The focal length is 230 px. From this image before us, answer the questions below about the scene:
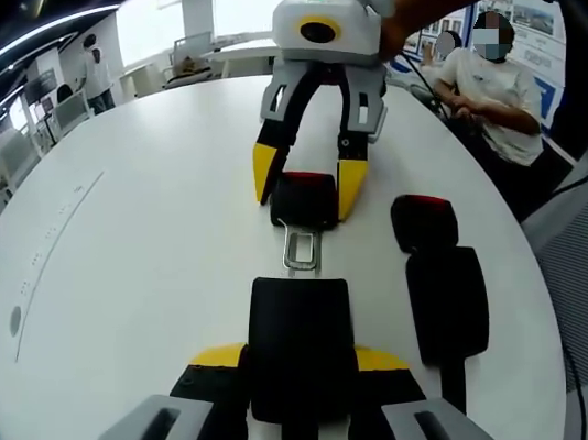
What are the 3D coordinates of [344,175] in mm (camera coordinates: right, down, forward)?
(38, -35, 174)

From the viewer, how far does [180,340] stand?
121mm

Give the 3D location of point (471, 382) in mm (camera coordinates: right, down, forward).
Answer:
(120, 105, 92)

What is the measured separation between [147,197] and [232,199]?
4.07 inches

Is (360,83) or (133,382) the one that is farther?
(360,83)

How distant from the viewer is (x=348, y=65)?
0.162 m

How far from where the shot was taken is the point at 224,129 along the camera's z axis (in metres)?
0.314

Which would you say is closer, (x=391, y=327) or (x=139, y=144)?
(x=391, y=327)

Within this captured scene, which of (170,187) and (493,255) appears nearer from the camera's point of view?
(493,255)

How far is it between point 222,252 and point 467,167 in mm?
334

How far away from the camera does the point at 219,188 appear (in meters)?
0.219

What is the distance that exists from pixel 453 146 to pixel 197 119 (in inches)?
16.84

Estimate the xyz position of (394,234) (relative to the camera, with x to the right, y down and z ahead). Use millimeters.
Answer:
(83, 11, 179)

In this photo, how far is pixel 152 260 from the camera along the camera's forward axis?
16.2 centimetres

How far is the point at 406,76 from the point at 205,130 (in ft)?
3.834

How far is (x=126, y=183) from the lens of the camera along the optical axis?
238mm

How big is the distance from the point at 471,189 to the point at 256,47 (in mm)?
1837

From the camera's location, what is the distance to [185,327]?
12.7 cm

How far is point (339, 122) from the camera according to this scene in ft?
1.066

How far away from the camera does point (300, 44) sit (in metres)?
0.145

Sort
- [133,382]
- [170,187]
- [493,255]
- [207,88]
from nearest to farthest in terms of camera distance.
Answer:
[133,382]
[493,255]
[170,187]
[207,88]

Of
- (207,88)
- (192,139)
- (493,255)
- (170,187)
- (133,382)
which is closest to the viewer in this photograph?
(133,382)

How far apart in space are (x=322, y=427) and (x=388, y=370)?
0.188 feet
